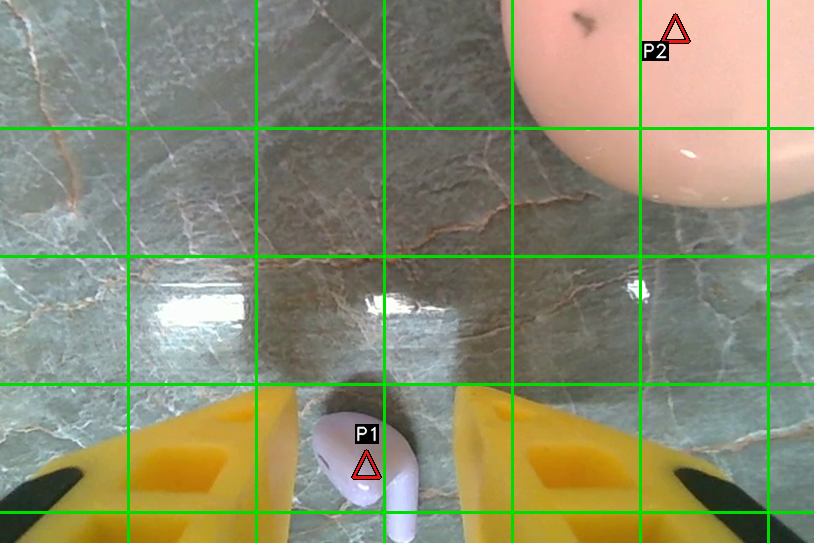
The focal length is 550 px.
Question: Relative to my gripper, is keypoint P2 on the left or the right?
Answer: Right.

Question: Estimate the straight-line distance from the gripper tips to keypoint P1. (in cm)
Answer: 1.1 centimeters.

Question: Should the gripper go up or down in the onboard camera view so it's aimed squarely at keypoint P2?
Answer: Up.

